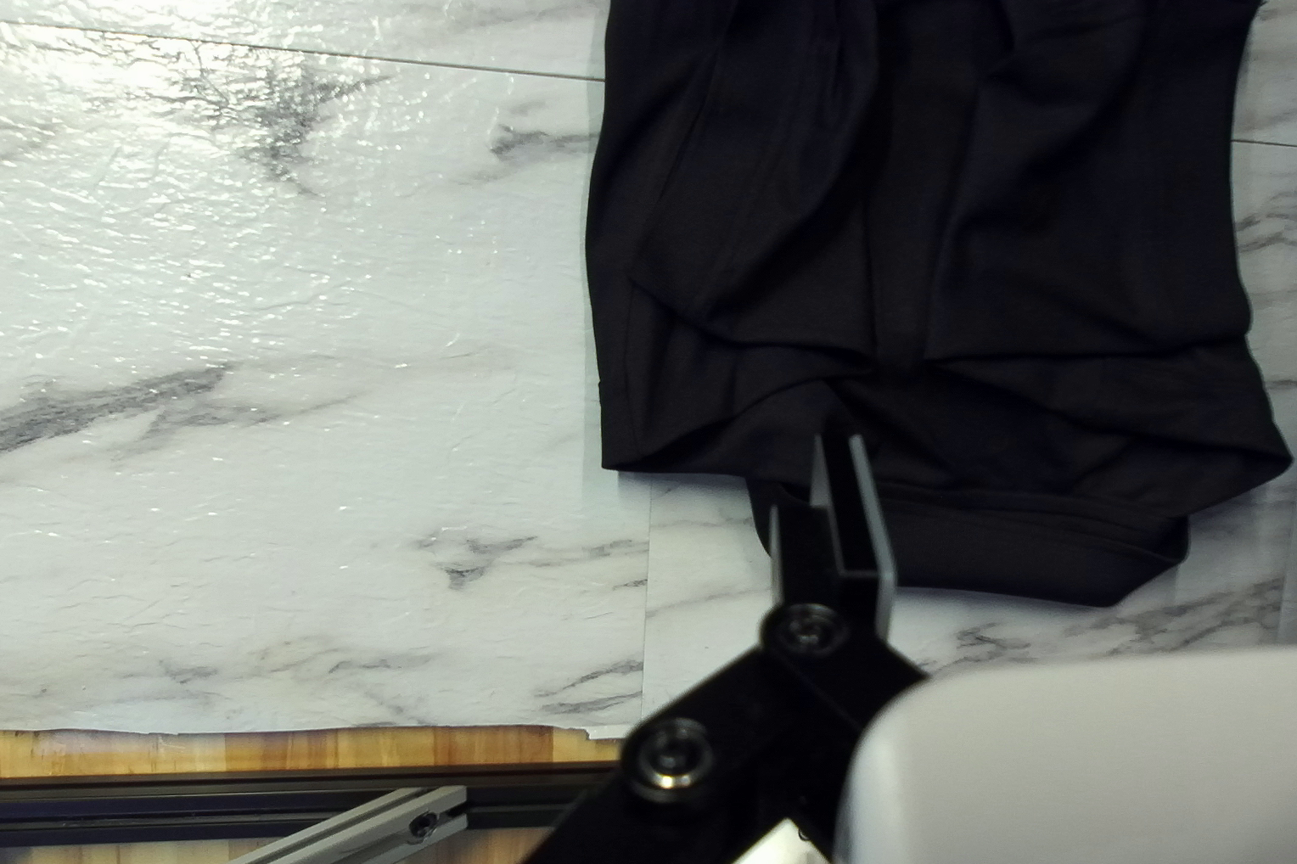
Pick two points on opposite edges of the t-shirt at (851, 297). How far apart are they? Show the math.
Real span ≈ 27.7 cm
Endpoints: (590, 297), (1245, 297)
Span in the image = 1245 - 590 = 655 px
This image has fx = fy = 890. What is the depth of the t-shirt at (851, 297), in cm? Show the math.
Depth = focal length · real span / span in the image = 890 · 27.7 / 655 = 37.6 cm
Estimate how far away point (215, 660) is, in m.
0.367
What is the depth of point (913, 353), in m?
0.372
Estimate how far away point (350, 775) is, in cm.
38.5
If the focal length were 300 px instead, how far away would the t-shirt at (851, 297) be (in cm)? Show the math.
Depth = focal length · real span / span in the image = 300 · 27.7 / 655 = 12.7 cm
